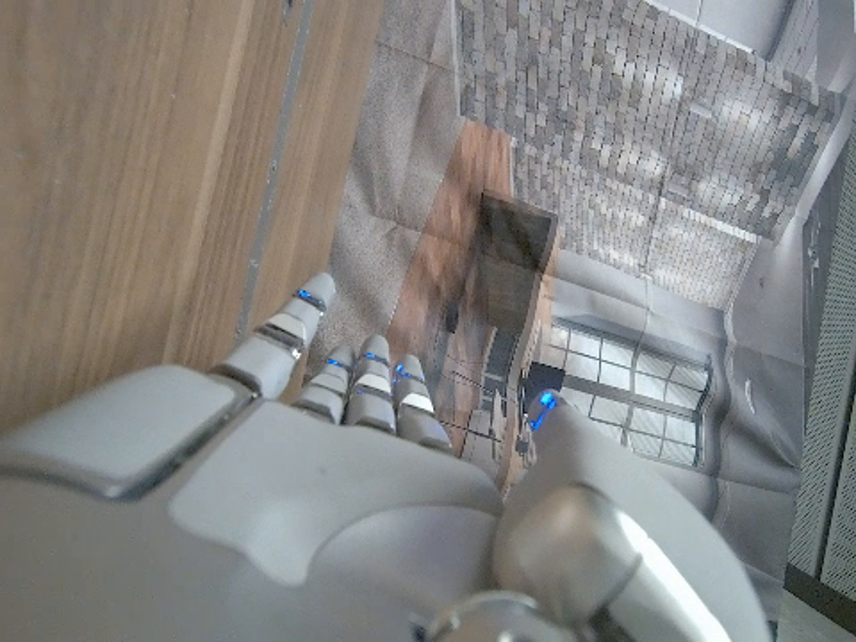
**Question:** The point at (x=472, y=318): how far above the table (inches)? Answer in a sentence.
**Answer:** Its height is 8.2 inches.

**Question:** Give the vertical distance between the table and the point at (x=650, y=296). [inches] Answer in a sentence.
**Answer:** Its height is 18.9 inches.

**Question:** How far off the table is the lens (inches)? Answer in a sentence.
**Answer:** The camera is at 3.9 inches.

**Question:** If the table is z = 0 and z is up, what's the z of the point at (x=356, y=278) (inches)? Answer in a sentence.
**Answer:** Its height is 1.4 inches.

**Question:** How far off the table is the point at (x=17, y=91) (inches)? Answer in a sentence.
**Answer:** It's 0.0 inches up.

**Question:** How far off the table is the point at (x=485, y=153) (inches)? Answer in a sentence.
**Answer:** Its height is 7.0 inches.

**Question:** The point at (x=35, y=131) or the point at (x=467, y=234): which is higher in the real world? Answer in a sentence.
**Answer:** The point at (x=467, y=234) is higher.

